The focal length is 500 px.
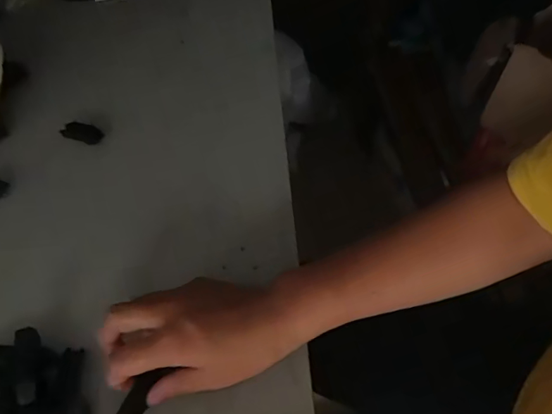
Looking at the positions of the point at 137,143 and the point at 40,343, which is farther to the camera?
the point at 137,143

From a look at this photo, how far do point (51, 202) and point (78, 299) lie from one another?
147 mm

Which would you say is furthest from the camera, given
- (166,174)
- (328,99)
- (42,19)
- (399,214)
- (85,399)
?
(328,99)

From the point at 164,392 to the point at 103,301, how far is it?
0.097 metres

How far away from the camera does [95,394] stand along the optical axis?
0.359 m

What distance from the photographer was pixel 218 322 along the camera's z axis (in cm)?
32.9

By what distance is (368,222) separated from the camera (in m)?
1.087

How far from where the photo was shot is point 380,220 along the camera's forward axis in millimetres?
1084

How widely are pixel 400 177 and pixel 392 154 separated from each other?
54mm

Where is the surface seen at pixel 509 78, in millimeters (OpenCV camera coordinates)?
(248, -137, 530)

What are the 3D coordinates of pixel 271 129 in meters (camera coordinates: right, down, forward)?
(-0.004, -0.080, 0.514)

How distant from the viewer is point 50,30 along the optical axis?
29.65 inches

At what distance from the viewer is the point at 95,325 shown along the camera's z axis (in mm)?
391

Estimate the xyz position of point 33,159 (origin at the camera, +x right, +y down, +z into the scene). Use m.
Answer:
(-0.258, -0.050, 0.534)

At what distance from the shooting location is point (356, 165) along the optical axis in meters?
1.065

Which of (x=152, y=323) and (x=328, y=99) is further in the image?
(x=328, y=99)

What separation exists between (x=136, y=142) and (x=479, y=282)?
36.8 cm

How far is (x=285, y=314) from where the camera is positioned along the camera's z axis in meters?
0.336

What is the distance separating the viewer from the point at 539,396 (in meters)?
0.373

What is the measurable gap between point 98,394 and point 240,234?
16.8 centimetres

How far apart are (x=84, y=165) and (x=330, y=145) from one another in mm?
602

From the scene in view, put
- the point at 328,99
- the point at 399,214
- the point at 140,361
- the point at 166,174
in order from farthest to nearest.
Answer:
the point at 328,99, the point at 399,214, the point at 166,174, the point at 140,361
